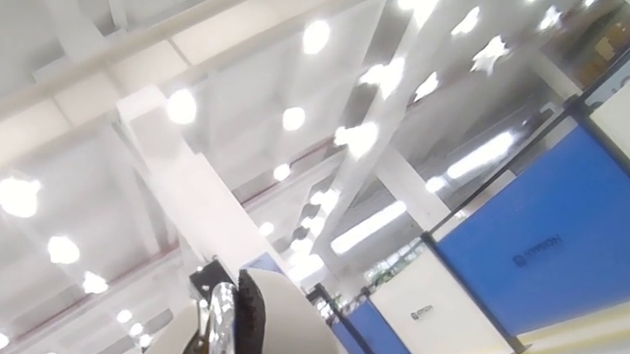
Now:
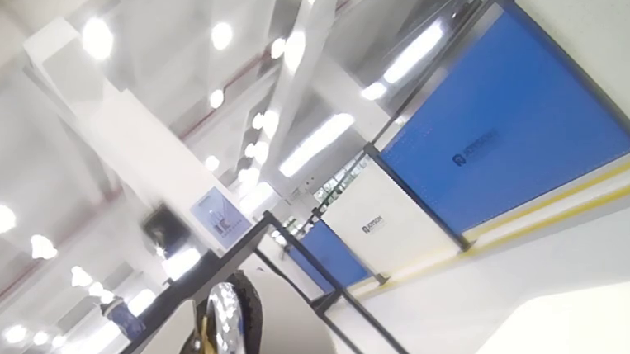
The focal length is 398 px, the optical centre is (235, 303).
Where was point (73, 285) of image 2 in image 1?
[115, 322]
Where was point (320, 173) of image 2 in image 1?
[372, 254]
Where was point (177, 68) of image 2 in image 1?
[250, 140]
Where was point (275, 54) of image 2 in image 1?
[338, 142]
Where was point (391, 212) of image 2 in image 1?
[443, 302]
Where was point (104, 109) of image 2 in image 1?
[177, 167]
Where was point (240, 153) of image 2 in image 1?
[296, 224]
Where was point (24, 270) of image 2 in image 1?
[73, 301]
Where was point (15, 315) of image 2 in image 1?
[55, 342]
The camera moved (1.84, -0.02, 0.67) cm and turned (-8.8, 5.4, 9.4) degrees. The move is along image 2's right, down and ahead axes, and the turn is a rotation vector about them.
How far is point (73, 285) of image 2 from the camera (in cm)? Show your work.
Same point in image 1: (115, 322)
Lens distortion: small
Without the rotation = (115, 322) rotated by (8.8, -5.4, -9.4) degrees = (73, 284)
Parallax in y = 284 - 285 = -1 px, too small to triangulate
Depth by eye: about 702.5 cm
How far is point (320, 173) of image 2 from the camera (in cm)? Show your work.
Same point in image 1: (372, 254)
Lens distortion: small
Without the rotation = (372, 254) rotated by (8.8, -5.4, -9.4) degrees = (321, 173)
Parallax in x = 321 - 320 = 1 px, too small to triangulate
Depth by eye: about 720.4 cm
